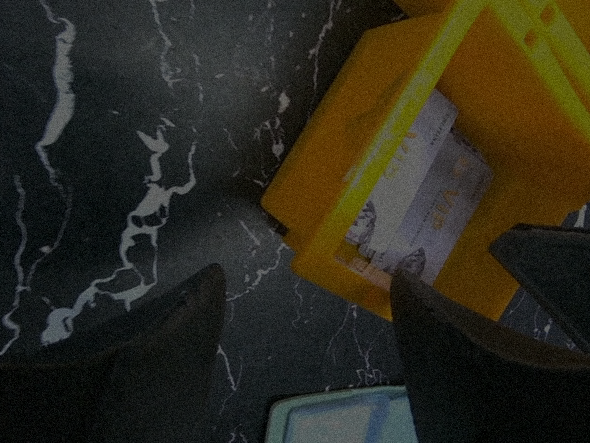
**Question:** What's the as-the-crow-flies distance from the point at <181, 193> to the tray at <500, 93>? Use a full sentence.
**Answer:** The distance from the point at <181, 193> to the tray at <500, 93> is 0.15 m.

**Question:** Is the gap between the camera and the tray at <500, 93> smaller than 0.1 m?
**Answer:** No

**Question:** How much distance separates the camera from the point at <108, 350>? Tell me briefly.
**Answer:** The depth of the point at <108, 350> is 0.07 m.

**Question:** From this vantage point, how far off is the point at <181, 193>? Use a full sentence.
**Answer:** The z-distance from the camera to the point at <181, 193> is 0.19 m.

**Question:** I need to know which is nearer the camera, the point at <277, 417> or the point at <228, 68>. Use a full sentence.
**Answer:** Comparing how far the point at <277, 417> and the point at <228, 68> are from the camera, the nearer is the point at <228, 68>.

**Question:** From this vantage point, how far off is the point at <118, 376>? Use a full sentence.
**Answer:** The photo places the point at <118, 376> at a depth of 0.07 m.

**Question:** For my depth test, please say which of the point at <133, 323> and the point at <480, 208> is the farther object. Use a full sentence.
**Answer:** Depth comparison of the point at <133, 323> and the point at <480, 208>: the farther is the point at <480, 208>.

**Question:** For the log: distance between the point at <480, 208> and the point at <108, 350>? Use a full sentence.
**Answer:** Measured point to point, the point at <480, 208> and the point at <108, 350> are 0.22 m apart.

